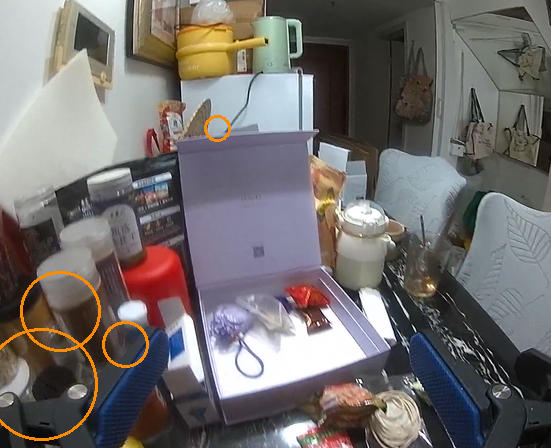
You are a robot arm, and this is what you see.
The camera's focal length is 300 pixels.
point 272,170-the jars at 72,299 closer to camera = jars at 72,299
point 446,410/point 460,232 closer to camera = point 446,410
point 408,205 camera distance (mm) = 856
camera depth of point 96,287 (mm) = 220
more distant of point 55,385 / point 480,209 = point 480,209
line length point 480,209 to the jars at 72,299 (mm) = 710
